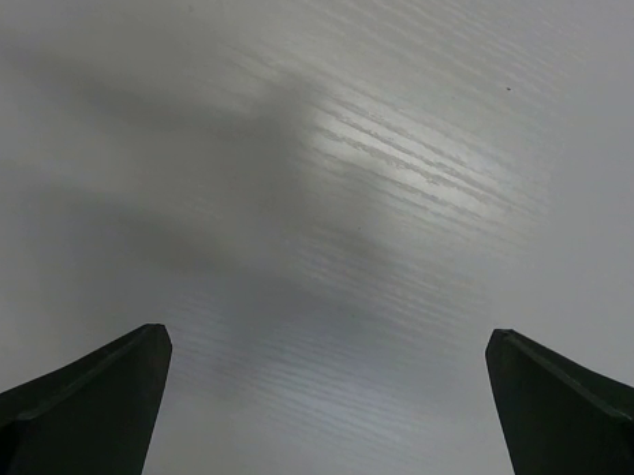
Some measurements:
What's the distance to point x=481, y=242 from the camera position? (in cm) Tell me briefly.
About 21.1 cm.
Estimate the camera's range to point x=209, y=127. (in cm) Tell me briefly.
Around 19.5 cm.
Distance of point x=395, y=449 from the lens? (in cm) Tell me briefly.
Roughly 22.6 cm.
